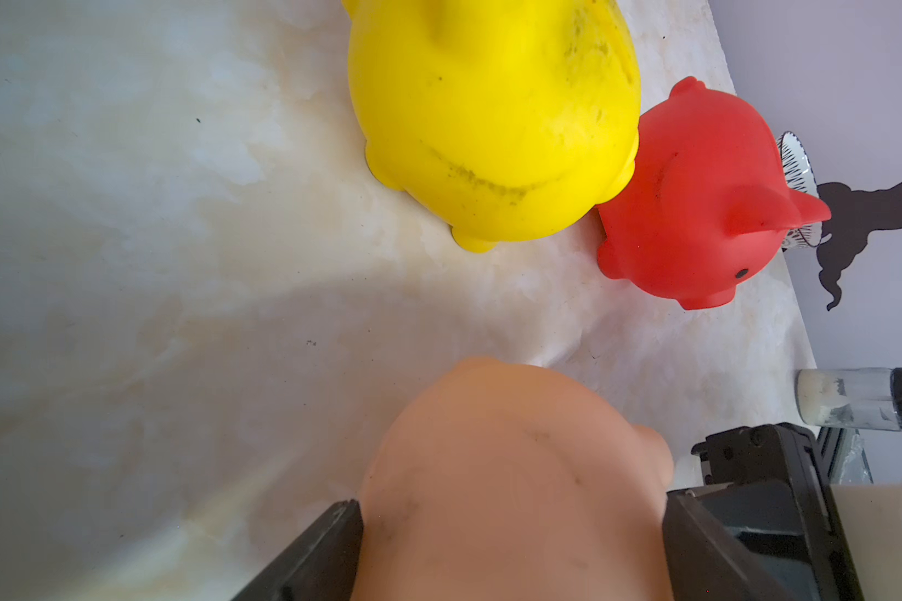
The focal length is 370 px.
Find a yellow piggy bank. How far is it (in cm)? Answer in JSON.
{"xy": [494, 90], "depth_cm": 10.7}
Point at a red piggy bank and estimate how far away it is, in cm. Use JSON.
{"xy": [706, 209], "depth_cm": 19.1}
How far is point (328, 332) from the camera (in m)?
0.149
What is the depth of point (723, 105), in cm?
19.8
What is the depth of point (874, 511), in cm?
14.1
